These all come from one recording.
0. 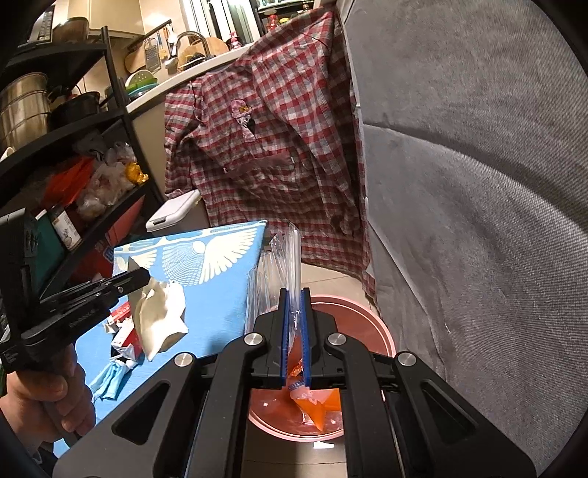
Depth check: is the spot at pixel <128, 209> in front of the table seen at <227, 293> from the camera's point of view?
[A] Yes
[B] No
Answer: B
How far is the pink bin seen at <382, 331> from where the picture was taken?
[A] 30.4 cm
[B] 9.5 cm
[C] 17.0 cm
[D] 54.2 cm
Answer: A
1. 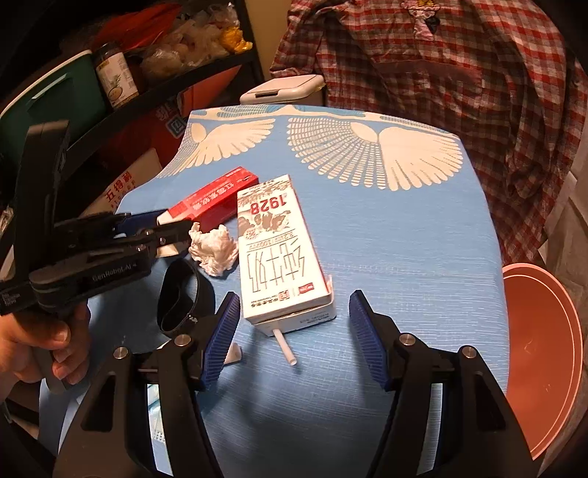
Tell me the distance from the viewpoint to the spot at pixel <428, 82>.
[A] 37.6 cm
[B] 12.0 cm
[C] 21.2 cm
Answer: A
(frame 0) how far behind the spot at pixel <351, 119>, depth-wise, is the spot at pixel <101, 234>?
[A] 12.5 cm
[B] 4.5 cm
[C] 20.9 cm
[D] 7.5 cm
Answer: A
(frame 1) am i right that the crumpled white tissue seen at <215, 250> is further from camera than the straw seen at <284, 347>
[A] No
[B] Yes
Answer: B
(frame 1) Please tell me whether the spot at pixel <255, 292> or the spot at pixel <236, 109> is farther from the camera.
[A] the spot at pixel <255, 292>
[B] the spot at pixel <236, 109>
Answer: B
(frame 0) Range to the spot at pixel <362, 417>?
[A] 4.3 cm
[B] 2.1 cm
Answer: A
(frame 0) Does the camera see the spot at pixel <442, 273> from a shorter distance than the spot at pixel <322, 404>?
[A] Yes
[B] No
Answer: A
